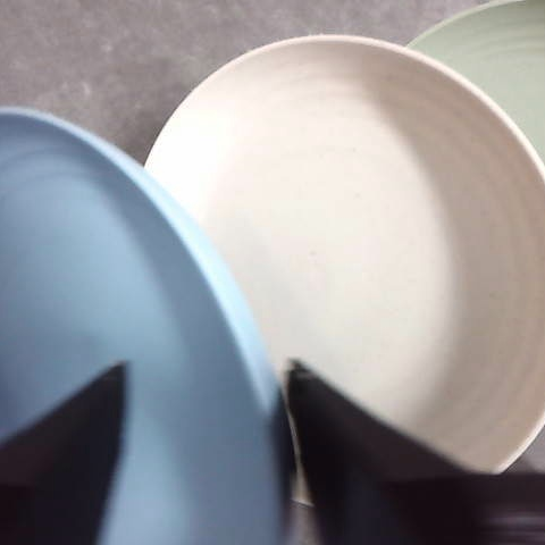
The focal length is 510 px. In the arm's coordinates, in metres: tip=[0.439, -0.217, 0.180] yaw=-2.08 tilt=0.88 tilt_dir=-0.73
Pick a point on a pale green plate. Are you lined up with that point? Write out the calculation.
Pale green plate: pixel (505, 44)
Where the gripper would land if lowered straight down: (194, 392)
Offset right in the image: about 0.184 m
Offset up in the image: about 0.215 m
Image right, in the arm's axes = (cos(yaw), sin(yaw)) = (cos(-2.08), sin(-2.08)) = (-0.487, -0.873)
Image up, in the arm's axes = (-sin(yaw), cos(yaw)) = (0.873, -0.487)
Move = offset right * image right + offset up * image up = 0.184 * (-0.487, -0.873) + 0.215 * (0.873, -0.487) = (0.098, -0.265) m
Goal = tip + move = (0.439, -0.217) + (0.098, -0.265) = (0.537, -0.482) m
Length of the move = sqrt(0.098^2 + (-0.265)^2) = 0.283 m
Lined up (within 0.02 m)? 0.283 >= 0.02, so no
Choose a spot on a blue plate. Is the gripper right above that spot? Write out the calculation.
Blue plate: pixel (45, 263)
Where the gripper would land if lowered straight down: (194, 392)
Offset right in the image: about -0.047 m
Offset up in the image: about 0.048 m
Image right, in the arm's axes = (cos(yaw), sin(yaw)) = (cos(-2.08), sin(-2.08)) = (-0.487, -0.873)
Image up, in the arm's axes = (-sin(yaw), cos(yaw)) = (0.873, -0.487)
Move = offset right * image right + offset up * image up = -0.047 * (-0.487, -0.873) + 0.048 * (0.873, -0.487) = (0.065, 0.018) m
Goal = tip + move = (0.439, -0.217) + (0.065, 0.018) = (0.504, -0.199) m
Length of the move = sqrt(0.065^2 + 0.018^2) = 0.067 m
Lined up (within 0.02 m)? 0.067 >= 0.02, so no
